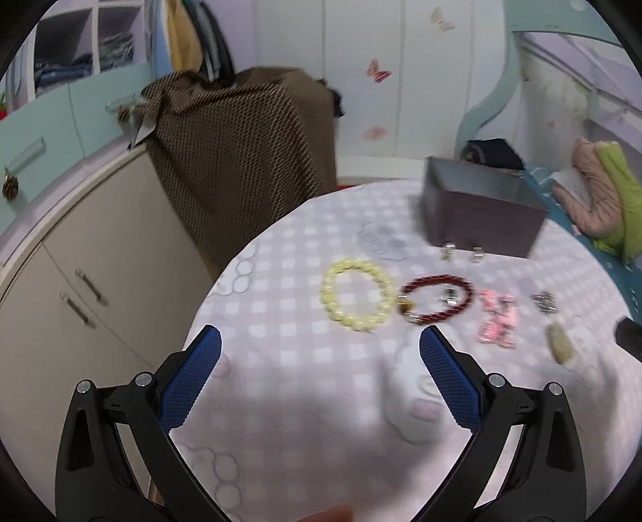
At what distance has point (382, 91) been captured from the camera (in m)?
1.031

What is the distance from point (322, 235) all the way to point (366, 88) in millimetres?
1164

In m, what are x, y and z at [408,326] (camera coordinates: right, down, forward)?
(0.067, 0.052, 0.176)

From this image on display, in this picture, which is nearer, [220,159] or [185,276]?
[220,159]

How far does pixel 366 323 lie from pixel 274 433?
10.3 centimetres

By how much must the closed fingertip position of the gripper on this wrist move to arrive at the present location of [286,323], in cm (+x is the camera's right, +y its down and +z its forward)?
(-2.7, 1.5, 5.3)

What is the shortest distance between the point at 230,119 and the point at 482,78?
4.337 ft

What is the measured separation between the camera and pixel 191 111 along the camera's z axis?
50.8cm

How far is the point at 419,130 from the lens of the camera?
115.1 cm

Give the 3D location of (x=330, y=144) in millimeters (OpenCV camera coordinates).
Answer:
(35, -429, 861)

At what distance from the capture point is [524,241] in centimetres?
20.4

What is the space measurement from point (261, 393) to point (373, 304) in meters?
0.109

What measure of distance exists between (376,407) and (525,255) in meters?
0.239

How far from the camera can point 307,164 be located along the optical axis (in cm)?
58.4

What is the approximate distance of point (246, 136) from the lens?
0.544m

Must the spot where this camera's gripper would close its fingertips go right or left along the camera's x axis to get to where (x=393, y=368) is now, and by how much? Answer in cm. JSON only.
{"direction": "right", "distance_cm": 4.9}

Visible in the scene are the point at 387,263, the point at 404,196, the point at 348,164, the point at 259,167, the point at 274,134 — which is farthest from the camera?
the point at 348,164

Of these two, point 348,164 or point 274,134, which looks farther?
point 348,164

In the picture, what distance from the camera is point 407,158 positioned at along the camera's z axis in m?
1.264

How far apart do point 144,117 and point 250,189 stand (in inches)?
16.24

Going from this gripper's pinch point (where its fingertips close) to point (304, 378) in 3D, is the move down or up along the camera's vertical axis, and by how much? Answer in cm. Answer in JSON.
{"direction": "down", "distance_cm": 4.5}

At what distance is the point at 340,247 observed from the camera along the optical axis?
24.6cm

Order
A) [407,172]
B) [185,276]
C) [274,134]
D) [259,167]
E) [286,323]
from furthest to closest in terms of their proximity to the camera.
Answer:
1. [407,172]
2. [185,276]
3. [259,167]
4. [274,134]
5. [286,323]

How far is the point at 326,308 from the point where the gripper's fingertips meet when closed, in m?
0.061

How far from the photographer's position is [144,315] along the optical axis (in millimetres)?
573

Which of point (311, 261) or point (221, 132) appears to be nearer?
point (311, 261)

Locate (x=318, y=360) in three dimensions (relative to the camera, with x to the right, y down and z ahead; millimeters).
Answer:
(-2, 70, 160)
